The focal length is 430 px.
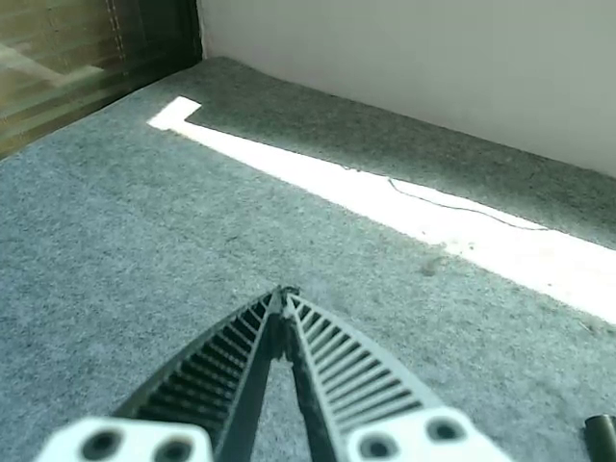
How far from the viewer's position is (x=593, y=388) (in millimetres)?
277

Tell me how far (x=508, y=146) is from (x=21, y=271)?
0.482 m

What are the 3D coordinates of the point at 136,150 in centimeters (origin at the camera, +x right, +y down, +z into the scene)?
(-18.1, -8.3, 45.8)

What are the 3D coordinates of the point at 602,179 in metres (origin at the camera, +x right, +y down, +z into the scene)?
(0.298, -0.051, 0.441)

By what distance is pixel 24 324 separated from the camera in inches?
11.92

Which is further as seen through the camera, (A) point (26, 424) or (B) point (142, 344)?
(B) point (142, 344)

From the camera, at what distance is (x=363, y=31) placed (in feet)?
1.631

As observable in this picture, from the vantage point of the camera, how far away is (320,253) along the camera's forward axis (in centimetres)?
35.8

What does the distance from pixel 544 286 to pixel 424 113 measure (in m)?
0.256

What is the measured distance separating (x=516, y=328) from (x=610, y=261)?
0.123m

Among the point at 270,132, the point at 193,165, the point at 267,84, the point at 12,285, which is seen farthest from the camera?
the point at 267,84

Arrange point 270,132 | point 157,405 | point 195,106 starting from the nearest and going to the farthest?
point 157,405 < point 270,132 < point 195,106

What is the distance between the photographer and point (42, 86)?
0.520 metres

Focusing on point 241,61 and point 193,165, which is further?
point 241,61

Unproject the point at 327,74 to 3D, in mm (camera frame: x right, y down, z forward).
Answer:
(25, -197, 551)

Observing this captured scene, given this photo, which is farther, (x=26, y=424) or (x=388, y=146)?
(x=388, y=146)

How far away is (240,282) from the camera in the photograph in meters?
0.334

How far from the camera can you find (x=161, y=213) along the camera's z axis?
39.0 centimetres

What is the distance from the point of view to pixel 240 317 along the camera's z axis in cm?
11.7

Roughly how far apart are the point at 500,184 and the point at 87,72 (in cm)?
52.5

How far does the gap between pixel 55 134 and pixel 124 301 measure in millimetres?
265

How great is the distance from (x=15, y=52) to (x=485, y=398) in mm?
572

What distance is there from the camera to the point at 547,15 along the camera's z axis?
15.77 inches
